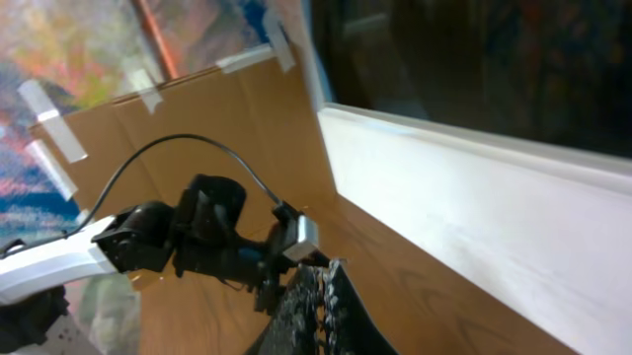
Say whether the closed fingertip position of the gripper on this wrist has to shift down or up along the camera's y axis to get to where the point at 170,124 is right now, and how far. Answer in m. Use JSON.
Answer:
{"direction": "up", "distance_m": 0.199}

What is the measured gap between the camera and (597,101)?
1.056m

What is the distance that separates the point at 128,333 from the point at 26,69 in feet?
2.870

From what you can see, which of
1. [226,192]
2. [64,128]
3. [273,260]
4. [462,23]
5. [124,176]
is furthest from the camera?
[462,23]

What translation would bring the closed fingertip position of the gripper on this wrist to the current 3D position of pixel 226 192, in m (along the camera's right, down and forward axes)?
(-0.102, -0.015, 0.282)

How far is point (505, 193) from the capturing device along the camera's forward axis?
595 millimetres

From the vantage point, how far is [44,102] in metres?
0.866

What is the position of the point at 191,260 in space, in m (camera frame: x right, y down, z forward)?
(-0.149, 0.104, 0.390)

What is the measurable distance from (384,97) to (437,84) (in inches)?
10.26

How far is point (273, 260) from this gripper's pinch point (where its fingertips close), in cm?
32.0

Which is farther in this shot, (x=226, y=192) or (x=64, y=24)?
(x=64, y=24)

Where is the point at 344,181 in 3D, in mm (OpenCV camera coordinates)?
(122, 23, 1261)

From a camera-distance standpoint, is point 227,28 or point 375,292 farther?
point 227,28

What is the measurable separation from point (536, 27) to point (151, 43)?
1.237 metres

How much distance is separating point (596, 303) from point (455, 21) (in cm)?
105.2

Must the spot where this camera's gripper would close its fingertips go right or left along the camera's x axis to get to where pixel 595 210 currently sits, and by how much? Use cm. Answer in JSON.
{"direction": "right", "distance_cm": 41.4}

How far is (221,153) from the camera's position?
43.46 inches

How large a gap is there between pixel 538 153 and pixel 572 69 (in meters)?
0.777

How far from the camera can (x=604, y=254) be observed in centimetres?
47.8

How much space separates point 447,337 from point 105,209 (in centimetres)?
102.4

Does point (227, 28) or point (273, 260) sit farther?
point (227, 28)

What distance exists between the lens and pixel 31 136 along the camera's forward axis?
0.873m

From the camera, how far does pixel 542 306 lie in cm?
61.4

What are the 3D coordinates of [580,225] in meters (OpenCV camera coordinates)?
(0.415, 0.077, 0.493)

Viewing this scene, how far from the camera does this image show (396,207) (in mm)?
969

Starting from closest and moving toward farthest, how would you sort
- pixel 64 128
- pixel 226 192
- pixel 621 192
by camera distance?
pixel 226 192 → pixel 621 192 → pixel 64 128

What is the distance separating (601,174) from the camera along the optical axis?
0.449m
